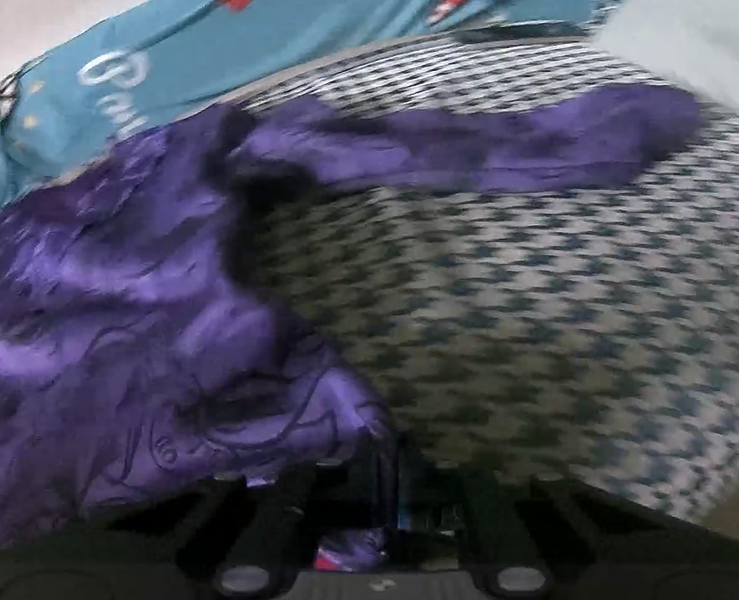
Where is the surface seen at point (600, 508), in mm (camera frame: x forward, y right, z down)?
(70, 41, 36)

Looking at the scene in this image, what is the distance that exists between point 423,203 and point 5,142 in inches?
21.30

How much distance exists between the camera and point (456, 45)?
0.488 meters

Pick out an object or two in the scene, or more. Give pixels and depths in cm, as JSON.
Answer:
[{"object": "garment", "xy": [94, 303], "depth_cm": 32.0}]

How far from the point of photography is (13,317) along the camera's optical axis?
338mm

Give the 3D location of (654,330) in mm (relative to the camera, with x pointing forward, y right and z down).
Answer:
(205, 142, 13)

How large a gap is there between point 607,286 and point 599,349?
41 mm

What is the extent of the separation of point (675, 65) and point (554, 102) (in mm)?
147

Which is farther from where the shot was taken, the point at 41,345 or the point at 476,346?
the point at 41,345

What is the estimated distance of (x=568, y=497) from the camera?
7.5 centimetres

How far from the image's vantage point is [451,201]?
0.981 ft

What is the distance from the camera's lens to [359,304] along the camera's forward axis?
0.845 feet

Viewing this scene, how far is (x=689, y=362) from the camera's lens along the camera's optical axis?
191 mm

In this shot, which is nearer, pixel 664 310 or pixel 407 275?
pixel 664 310

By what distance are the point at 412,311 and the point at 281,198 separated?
0.155 metres

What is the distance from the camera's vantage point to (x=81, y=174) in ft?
1.450

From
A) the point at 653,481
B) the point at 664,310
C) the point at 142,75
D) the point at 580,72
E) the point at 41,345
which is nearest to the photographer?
the point at 653,481

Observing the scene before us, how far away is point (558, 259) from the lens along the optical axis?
24.5 cm
